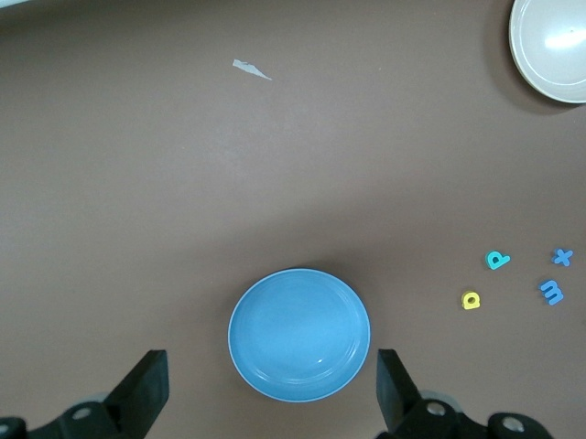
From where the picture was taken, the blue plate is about 0.51 m away.
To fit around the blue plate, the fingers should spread 0.20 m.
